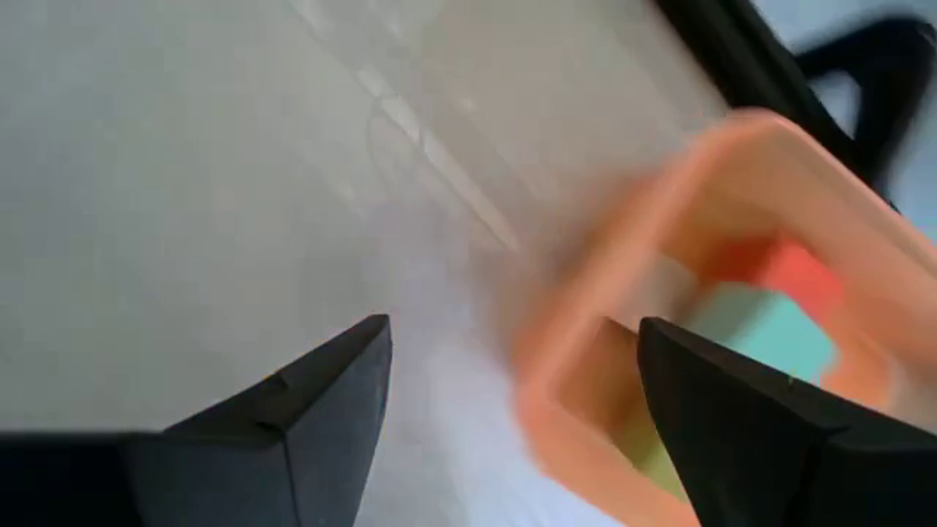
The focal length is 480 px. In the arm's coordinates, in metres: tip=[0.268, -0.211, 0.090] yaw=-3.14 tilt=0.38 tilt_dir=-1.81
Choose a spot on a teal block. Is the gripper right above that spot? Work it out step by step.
Teal block: pixel (762, 330)
Going straight down, the gripper lands at: (469, 305)
Offset right in the image ≈ 0.108 m
Offset up in the image ≈ -0.006 m
Image right, in the arm's axes = (cos(yaw), sin(yaw)) = (cos(-3.14), sin(-3.14)) = (-1.000, -0.002)
Image up, in the arm's axes = (-sin(yaw), cos(yaw)) = (0.002, -1.000)
Move = offset right * image right + offset up * image up = 0.108 * (-1.000, -0.002) + (-0.006) * (0.002, -1.000) = (-0.108, 0.006) m
Goal = tip + move = (0.268, -0.211) + (-0.108, 0.006) = (0.160, -0.205) m
Distance to move = sqrt((-0.108)^2 + 0.006^2) = 0.108 m
Lined up (within 0.02 m)? 0.108 >= 0.02, so no
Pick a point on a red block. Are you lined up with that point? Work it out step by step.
Red block: pixel (791, 271)
Going straight down, the gripper lands at: (469, 305)
Offset right in the image ≈ 0.125 m
Offset up in the image ≈ 0.017 m
Image right, in the arm's axes = (cos(yaw), sin(yaw)) = (cos(-3.14), sin(-3.14)) = (-1.000, -0.002)
Image up, in the arm's axes = (-sin(yaw), cos(yaw)) = (0.002, -1.000)
Move = offset right * image right + offset up * image up = 0.125 * (-1.000, -0.002) + 0.017 * (0.002, -1.000) = (-0.125, -0.017) m
Goal = tip + move = (0.268, -0.211) + (-0.125, -0.017) = (0.143, -0.228) m
Distance to move = sqrt((-0.125)^2 + (-0.017)^2) = 0.126 m
Lined up (within 0.02 m)? 0.126 >= 0.02, so no
